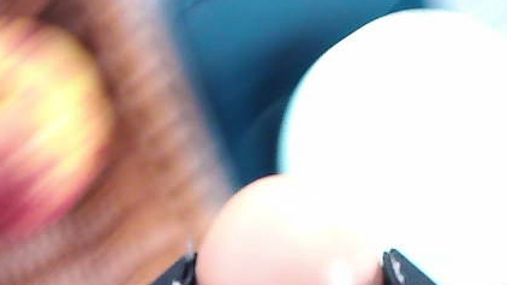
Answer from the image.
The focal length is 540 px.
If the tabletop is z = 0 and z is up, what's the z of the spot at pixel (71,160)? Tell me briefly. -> Its height is 6 cm.
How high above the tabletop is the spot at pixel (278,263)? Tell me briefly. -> Its height is 17 cm.
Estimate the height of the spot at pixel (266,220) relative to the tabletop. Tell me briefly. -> It's 17 cm up.
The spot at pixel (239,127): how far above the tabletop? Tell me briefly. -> Its height is 0 cm.
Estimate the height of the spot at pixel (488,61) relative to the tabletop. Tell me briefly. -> Its height is 6 cm.
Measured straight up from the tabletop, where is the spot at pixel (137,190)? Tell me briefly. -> Its height is 4 cm.
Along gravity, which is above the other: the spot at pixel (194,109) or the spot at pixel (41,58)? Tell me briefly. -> It's the spot at pixel (41,58).
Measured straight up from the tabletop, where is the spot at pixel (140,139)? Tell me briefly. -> It's 6 cm up.
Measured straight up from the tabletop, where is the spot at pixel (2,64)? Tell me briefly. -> Its height is 7 cm.
